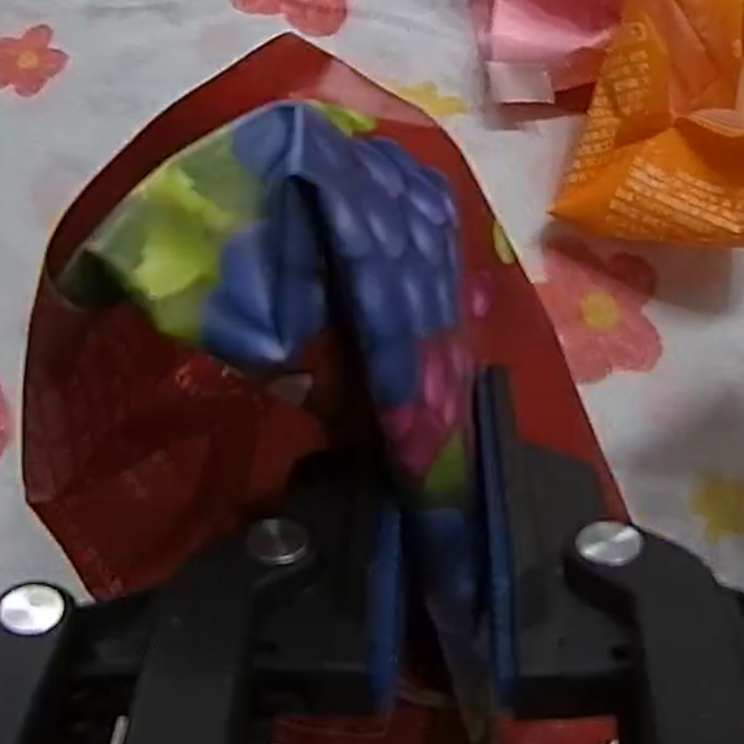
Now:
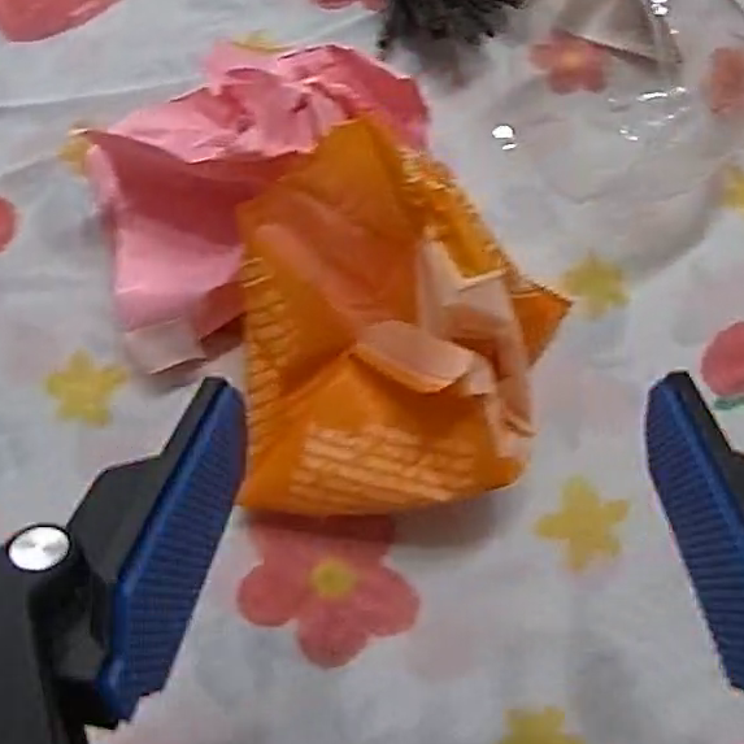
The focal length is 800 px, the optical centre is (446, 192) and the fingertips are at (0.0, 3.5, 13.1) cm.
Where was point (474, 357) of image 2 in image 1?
out of view
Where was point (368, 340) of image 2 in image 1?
[693, 116]
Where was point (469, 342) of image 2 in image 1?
out of view
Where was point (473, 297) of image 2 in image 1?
out of view
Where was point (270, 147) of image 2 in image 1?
out of view
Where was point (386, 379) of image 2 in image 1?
[708, 136]
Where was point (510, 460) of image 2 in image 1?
out of view
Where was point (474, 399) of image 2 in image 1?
out of view
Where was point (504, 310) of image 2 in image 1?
out of view
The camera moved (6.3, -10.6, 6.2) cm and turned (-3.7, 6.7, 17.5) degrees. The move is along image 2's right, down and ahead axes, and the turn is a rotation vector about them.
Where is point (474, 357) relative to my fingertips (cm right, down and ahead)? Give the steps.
In image 1: out of view, so can't triangulate
Depth by eye ≈ 19.2 cm
Right of the camera = (x − centre x) × depth ÷ focal length = (474 − 446) × 19.2 ÷ 800 = 0.7 cm
Down from the camera = (y − centre y) × depth ÷ focal length = (357 − 192) × 19.2 ÷ 800 = 4.0 cm
Offset = (right, down, depth) − fingertips = (0.7, 4.0, 19.2) − (0.0, 3.5, 13.1) = (0.7, 0.5, 6.1) cm
Between the fingers? no
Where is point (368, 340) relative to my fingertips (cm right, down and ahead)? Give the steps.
In image 1: (693, 116)
Lens distortion: small
With the camera's turn undone = (693, 116) rotated by (3.7, -6.7, -17.5) degrees = (556, 11)
Shift in y = 11 − 340 = -329 px
Pixels from centre = 11 − 192 = -181 px
Depth = (focal length × move down − pixels from centre × move ahead) ÷ shift = (800 × (-10.6) − (-181) × 6.2) ÷ (-329) = (-8480 − (-1122.2)) ÷ (-329) = -7357.8 ÷ (-329) = 22.4 cm
Right of the camera = (x − centre x) × depth ÷ focal length = (368 − 446) × 22.4 ÷ 800 = -2.2 cm
Down from the camera = (y − centre y) × depth ÷ focal length = (340 − 192) × 22.4 ÷ 800 = 4.1 cm
Offset = (right, down, depth) − fingertips = (-2.2, 4.1, 22.4) − (0.0, 3.5, 13.1) = (-2.2, 0.6, 9.3) cm
Between the fingers? no
